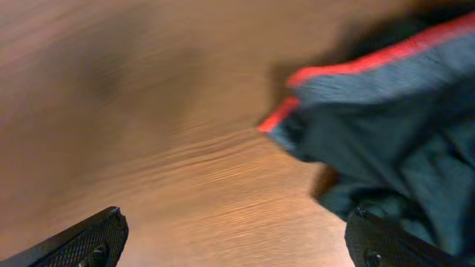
How far does the dark garment at x=376, y=118 sit to either side of the jaws (inches)? Tell me briefly.
From here, 6.3 inches to the right.

Distance the end effector must still advance to draw even with the dark garment at x=376, y=118 (inches)? Tell me briefly.
I'd say 7.3 inches.

